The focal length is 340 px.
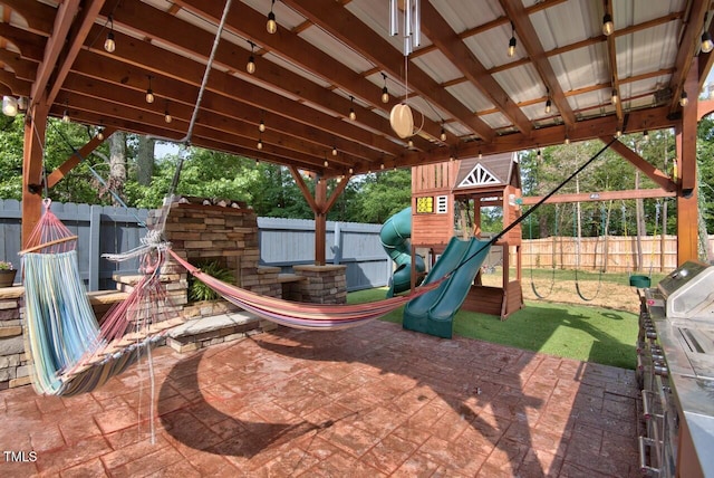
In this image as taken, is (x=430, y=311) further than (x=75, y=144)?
No

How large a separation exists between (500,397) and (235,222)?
3528 mm

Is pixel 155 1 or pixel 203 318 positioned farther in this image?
pixel 203 318

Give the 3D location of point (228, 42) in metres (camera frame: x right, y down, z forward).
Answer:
(-0.92, -1.41, 2.44)

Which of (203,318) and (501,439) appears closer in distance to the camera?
(501,439)

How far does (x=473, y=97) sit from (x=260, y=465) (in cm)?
332

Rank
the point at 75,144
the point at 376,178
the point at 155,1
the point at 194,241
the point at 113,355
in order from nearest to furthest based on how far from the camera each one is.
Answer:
the point at 113,355, the point at 155,1, the point at 194,241, the point at 75,144, the point at 376,178

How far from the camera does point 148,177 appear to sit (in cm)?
848

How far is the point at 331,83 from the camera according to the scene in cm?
264

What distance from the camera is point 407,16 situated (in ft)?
5.24

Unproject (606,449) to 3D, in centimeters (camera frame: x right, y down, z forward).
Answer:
(149, 126, 203)

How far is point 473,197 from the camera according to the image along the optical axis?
23.8 ft

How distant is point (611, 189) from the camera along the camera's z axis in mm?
16281

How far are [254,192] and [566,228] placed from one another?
17.3 metres

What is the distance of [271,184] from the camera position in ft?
47.9

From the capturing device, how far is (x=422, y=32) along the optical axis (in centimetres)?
204

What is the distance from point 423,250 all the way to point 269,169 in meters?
8.92

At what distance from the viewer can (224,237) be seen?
427cm

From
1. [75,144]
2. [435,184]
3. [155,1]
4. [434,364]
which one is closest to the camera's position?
[155,1]

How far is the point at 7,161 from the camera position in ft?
23.6

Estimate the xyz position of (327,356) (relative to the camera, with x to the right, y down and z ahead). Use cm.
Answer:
(-31, 124, 358)

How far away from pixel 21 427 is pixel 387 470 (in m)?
2.38

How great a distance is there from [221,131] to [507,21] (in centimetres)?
315
